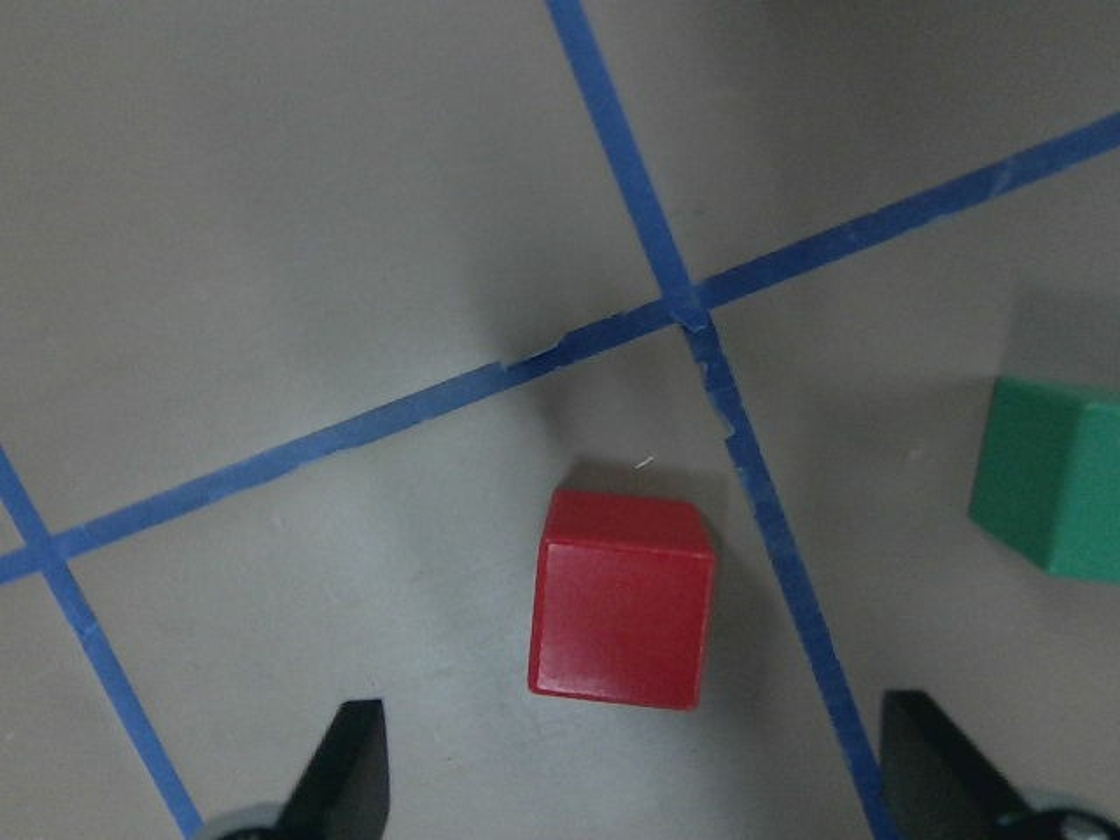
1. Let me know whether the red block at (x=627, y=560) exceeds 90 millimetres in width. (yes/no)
No
